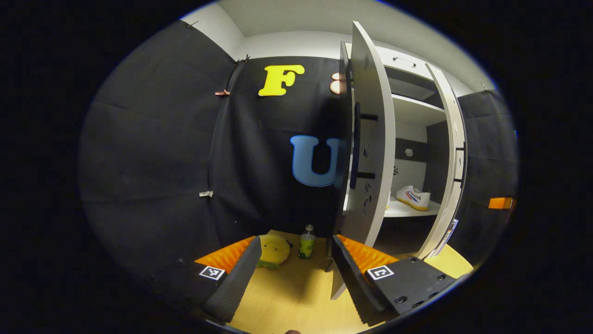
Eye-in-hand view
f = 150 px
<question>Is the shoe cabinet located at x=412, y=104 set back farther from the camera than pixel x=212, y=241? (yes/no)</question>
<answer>no</answer>
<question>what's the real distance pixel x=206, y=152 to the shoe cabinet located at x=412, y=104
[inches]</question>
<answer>41 inches</answer>
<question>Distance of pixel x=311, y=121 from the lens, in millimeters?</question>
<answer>788 millimeters</answer>
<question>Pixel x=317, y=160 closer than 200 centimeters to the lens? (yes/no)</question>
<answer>yes</answer>
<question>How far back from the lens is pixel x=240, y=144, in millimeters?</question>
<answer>816 millimeters</answer>
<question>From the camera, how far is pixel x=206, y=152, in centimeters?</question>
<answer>74 centimeters</answer>
